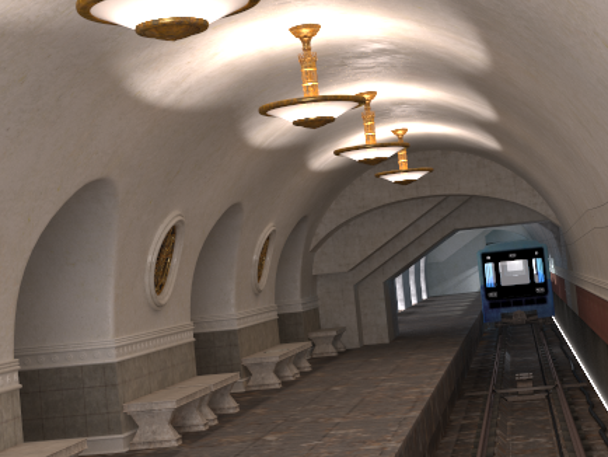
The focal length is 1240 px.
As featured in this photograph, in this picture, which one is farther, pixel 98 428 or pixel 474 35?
pixel 98 428

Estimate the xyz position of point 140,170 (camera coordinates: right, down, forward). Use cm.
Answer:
(-172, -62, 1314)

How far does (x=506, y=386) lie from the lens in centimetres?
2678

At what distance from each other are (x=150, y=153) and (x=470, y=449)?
754 cm

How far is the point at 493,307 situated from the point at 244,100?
25.1 meters

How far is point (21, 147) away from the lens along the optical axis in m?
10.0

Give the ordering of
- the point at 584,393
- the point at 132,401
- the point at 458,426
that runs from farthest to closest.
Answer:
the point at 584,393, the point at 458,426, the point at 132,401

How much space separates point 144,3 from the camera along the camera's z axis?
6.42 m

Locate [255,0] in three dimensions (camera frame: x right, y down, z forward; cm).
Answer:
(-26, -125, 678)

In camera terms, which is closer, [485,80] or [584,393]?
[485,80]

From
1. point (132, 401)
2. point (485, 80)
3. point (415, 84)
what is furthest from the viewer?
point (415, 84)

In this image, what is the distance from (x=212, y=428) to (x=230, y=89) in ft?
14.1

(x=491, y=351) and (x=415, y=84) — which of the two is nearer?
(x=415, y=84)

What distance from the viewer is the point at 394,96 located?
16766 millimetres

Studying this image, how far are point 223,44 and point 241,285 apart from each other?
9.04m

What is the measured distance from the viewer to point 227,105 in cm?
1380

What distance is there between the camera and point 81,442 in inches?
422

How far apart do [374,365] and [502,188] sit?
5.39 meters

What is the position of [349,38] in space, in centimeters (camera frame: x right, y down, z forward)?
(45, -189, 1227)

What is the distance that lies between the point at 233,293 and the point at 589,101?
11.0 metres

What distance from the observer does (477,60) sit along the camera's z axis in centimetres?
1186

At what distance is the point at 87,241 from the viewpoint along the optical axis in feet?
44.2

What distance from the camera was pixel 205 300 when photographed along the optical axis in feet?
64.5
